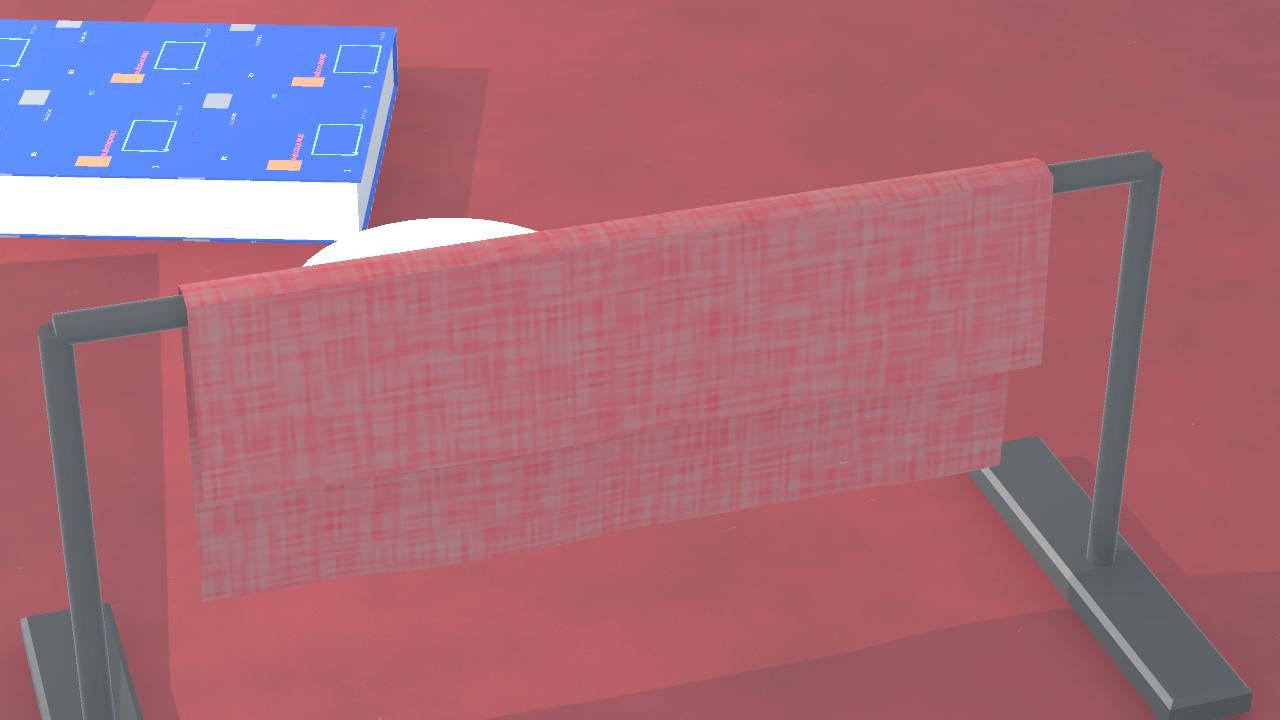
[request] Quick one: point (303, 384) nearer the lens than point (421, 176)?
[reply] Yes
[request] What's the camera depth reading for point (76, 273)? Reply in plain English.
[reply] Looking through the camera, point (76, 273) is about 114.2 centimetres away.
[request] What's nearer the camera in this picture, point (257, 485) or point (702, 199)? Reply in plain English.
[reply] Of point (257, 485) and point (702, 199), the lower depth value goes to point (257, 485).
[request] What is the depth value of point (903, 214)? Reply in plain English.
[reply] As far as I can tell, point (903, 214) is 84.7 centimetres from the camera.
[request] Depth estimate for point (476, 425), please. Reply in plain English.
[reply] Along the camera's viewing axis, point (476, 425) is 83.2 centimetres out.
